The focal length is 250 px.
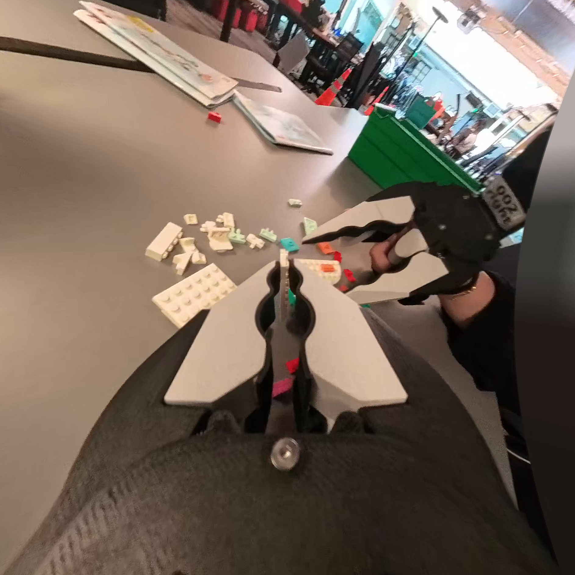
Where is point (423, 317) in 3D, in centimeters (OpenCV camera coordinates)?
(16.8, 3.5, 30.3)

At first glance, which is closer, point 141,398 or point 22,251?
point 141,398

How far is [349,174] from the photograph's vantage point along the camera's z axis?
483mm

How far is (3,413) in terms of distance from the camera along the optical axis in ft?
0.324

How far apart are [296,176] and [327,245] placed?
0.449ft

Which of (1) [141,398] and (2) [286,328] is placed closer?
(1) [141,398]

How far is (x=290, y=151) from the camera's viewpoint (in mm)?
399

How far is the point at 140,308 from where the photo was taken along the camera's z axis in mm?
147

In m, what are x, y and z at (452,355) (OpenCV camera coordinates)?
(0.190, 0.077, 0.283)

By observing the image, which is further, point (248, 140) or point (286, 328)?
point (248, 140)

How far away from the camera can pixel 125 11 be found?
0.384m

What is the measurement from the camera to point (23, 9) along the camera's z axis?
0.254 m

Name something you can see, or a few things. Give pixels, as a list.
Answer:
- white round studded plate [284, 279]

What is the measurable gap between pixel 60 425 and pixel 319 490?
12.0cm

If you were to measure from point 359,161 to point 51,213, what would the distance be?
53.5 cm

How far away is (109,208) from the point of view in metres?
0.175

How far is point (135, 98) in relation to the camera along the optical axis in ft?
0.875

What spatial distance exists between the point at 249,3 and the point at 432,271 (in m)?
6.812
